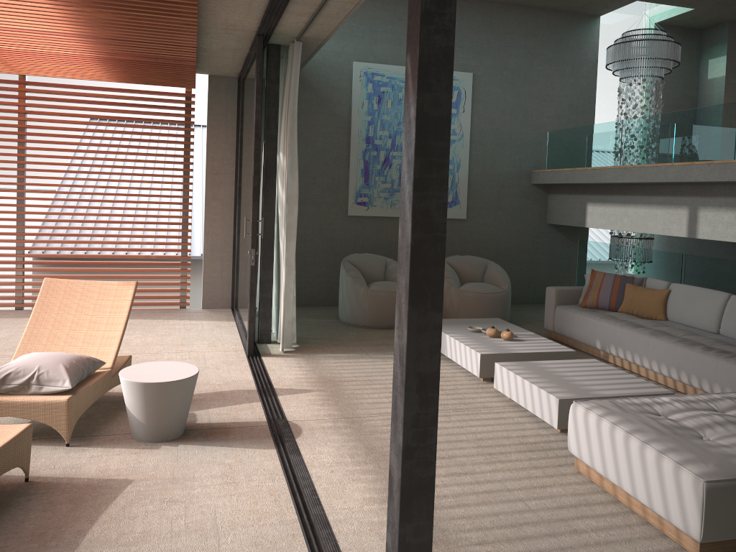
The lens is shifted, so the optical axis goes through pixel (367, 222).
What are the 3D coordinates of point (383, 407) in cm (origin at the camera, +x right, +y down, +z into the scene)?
(11, 133, 456)

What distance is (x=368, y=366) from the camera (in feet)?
18.4

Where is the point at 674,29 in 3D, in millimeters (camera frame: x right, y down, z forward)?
(4723, -2972, 9787)

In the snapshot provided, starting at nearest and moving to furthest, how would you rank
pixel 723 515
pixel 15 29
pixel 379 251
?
pixel 723 515, pixel 15 29, pixel 379 251

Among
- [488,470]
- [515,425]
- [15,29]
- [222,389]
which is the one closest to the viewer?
[488,470]

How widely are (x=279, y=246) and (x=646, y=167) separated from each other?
4.04 meters

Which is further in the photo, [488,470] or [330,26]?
[330,26]

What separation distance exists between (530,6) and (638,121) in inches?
106

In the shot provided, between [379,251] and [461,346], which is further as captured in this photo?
[379,251]

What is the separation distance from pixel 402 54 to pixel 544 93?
2.23 meters

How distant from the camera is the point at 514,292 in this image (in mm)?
9293

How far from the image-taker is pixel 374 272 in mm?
7703

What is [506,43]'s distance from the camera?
29.7ft

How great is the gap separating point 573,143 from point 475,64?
1.75 meters

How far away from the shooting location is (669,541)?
2884 mm

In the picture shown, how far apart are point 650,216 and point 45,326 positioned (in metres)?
6.21

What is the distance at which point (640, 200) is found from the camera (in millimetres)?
7436

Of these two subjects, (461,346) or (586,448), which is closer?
(586,448)

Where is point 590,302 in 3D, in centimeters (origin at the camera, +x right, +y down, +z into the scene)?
(235, 85, 672)

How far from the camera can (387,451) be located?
12.4ft

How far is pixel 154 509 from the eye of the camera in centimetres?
303

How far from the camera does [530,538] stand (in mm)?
2863

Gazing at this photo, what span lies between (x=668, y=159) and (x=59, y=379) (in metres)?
6.18
